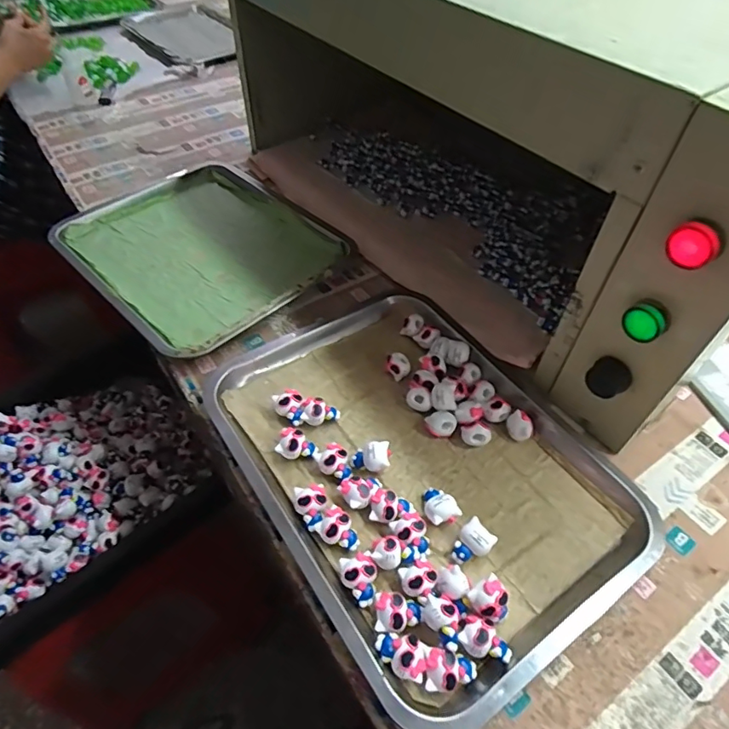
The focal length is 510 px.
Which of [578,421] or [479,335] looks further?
[479,335]

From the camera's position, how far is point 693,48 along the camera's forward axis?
12.60 inches

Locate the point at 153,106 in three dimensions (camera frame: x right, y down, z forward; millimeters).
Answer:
(-379, -464, 917)

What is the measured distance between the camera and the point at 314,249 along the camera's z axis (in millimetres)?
608

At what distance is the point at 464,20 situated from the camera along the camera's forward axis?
0.490 m

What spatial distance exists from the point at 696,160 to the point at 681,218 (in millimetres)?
36

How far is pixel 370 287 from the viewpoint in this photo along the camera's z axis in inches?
23.04

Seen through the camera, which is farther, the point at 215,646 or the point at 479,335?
the point at 215,646

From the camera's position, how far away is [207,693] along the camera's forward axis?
2.824 ft

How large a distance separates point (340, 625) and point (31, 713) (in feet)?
3.047

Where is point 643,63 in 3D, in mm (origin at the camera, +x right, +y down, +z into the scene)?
(168, -182, 308)

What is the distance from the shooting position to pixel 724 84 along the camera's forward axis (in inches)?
11.38

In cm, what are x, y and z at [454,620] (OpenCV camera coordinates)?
(6.0, 17.2, 33.7)

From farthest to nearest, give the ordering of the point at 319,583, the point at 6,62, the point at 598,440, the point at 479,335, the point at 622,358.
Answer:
the point at 6,62 > the point at 479,335 > the point at 598,440 > the point at 622,358 > the point at 319,583

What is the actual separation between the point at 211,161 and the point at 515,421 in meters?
0.596

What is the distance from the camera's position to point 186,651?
82.1 cm

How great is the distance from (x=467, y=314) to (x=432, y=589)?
0.947ft

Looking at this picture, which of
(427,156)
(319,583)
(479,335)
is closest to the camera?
(319,583)

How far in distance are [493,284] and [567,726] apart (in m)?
0.409

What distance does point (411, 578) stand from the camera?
0.362 meters

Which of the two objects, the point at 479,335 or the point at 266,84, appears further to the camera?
the point at 266,84

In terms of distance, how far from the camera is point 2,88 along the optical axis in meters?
0.925

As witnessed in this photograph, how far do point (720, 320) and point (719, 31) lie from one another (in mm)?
201
